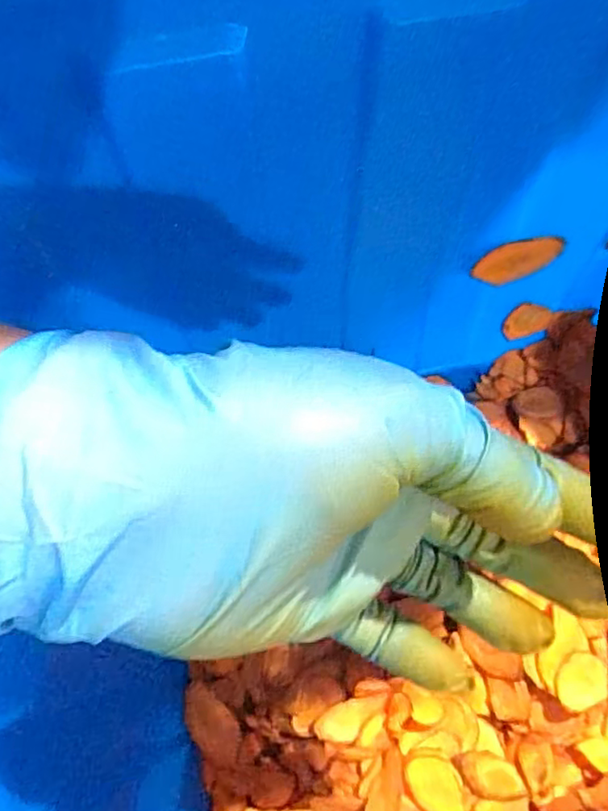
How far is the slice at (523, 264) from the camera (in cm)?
46.4
